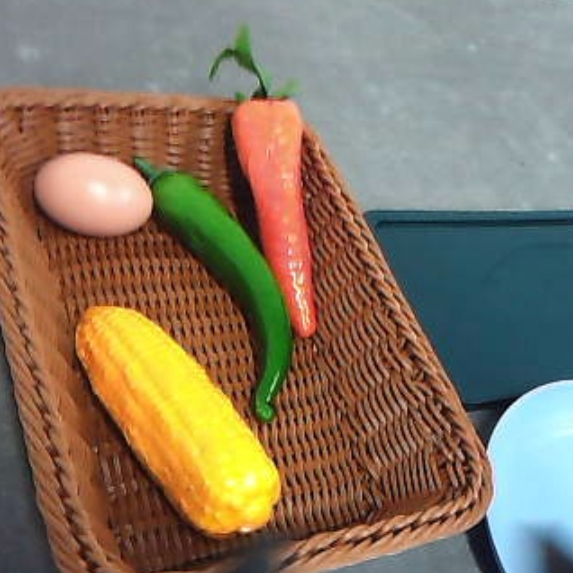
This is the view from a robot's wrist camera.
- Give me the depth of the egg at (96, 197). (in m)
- 0.436 metres.
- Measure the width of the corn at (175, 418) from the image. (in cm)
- 4.7 centimetres.
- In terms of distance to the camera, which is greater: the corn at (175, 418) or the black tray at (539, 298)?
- The black tray.
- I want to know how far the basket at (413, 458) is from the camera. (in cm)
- 41.7 centimetres.
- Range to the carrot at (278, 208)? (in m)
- 0.468 metres.
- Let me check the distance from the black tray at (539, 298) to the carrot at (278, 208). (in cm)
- 21.3 centimetres.
